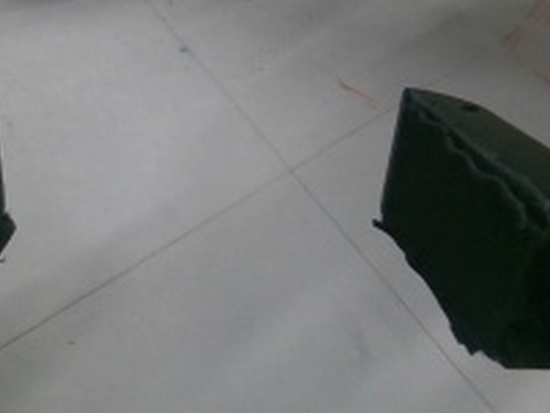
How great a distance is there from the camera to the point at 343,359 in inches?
6.03

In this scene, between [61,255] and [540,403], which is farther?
[540,403]

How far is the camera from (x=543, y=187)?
8.3 cm

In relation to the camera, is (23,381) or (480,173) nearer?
(480,173)

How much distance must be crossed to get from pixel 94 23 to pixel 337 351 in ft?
0.386

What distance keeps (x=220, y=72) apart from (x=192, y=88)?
0.040 ft

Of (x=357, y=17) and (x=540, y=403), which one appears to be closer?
(x=540, y=403)

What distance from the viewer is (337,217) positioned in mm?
173

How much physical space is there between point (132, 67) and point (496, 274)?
121 mm

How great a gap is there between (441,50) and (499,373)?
11.5 cm

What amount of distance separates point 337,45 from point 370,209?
2.49 inches

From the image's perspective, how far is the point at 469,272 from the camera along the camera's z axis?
9.4 cm

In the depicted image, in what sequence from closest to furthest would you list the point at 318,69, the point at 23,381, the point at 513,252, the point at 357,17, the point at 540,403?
the point at 513,252 → the point at 23,381 → the point at 540,403 → the point at 318,69 → the point at 357,17

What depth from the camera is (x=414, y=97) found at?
4.07 inches

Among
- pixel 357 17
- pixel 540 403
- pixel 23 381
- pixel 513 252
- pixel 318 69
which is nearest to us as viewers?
pixel 513 252

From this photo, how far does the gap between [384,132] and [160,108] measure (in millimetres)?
72

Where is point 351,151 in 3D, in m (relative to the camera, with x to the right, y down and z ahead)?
(0.022, -0.017, 0.188)

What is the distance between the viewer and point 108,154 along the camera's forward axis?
0.509ft

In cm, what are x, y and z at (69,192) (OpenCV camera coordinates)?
(-5.2, -0.3, 14.5)

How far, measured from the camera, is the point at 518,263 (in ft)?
0.278

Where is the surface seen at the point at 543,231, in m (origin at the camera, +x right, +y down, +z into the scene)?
(0.033, 0.003, 0.082)

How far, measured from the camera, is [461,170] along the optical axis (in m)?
0.093

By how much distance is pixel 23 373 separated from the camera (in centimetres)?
12.1
